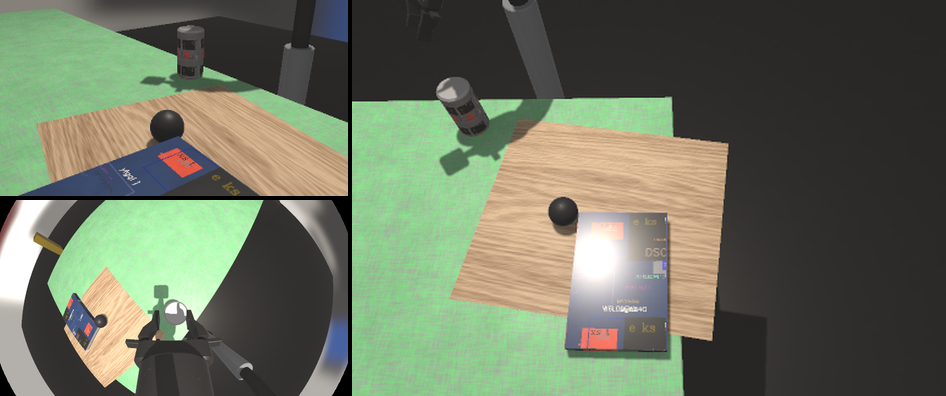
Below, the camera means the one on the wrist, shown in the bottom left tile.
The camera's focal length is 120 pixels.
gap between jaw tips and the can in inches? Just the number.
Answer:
5.2
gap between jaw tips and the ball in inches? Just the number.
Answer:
14.4
